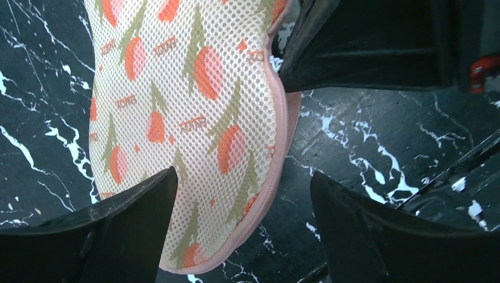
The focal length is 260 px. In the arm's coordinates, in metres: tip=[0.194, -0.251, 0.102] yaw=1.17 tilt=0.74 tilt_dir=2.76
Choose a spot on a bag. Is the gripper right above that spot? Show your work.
Bag: pixel (193, 111)
Where the gripper would land: (242, 176)
Offset right in the picture ~ -0.031 m
Offset up in the picture ~ 0.037 m
Picture right, in the arm's axes = (cos(yaw), sin(yaw)) = (cos(1.17), sin(1.17)) = (0.390, 0.921)
Picture up, in the arm's axes = (-sin(yaw), cos(yaw)) = (-0.921, 0.390)
Move = offset right * picture right + offset up * picture up = -0.031 * (0.390, 0.921) + 0.037 * (-0.921, 0.390) = (-0.046, -0.014) m
Target = tip + move = (0.194, -0.251) + (-0.046, -0.014) = (0.148, -0.265) m
Distance to move = sqrt((-0.046)**2 + (-0.014)**2) = 0.048 m
Lined up (within 0.02 m)? 0.048 >= 0.02, so no
